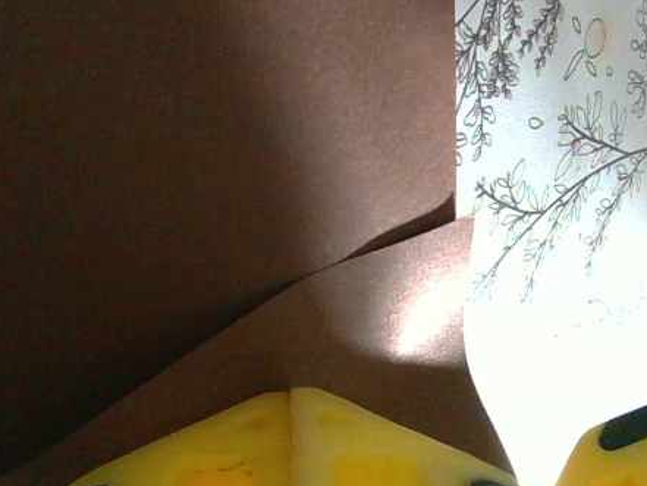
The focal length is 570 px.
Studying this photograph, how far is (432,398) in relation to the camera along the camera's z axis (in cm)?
12.2

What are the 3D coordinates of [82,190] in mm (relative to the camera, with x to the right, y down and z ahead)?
(-28, -6, 65)

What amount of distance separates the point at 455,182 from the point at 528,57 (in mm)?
32

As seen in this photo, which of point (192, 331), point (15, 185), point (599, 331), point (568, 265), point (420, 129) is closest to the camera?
point (15, 185)

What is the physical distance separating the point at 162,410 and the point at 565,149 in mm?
107

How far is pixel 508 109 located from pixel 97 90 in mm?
84

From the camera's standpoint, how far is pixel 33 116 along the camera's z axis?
59 millimetres

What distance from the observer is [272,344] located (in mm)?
90

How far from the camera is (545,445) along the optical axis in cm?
16.9

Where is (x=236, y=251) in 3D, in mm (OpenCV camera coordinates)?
(-13, 1, 82)

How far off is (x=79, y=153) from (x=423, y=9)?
2.42 inches

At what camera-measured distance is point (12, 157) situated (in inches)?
2.33

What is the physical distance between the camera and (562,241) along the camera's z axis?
14.6 centimetres

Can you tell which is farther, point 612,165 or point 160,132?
point 612,165

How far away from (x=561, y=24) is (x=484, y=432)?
3.65 inches

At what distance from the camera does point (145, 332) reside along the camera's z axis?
0.249ft

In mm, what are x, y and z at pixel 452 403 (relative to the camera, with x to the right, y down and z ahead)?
(27, 34, 127)

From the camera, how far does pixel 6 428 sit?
0.219 ft

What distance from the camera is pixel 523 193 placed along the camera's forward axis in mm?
129

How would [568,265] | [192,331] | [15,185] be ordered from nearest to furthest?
[15,185] < [192,331] < [568,265]

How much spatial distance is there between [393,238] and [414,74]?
2.9cm

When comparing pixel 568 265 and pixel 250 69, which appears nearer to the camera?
pixel 250 69
